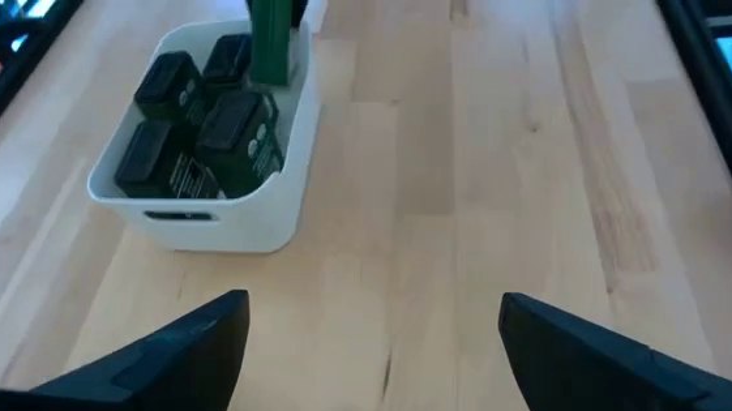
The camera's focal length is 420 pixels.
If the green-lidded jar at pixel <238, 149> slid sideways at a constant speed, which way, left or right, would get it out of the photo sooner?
left
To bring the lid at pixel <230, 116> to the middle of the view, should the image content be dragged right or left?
right
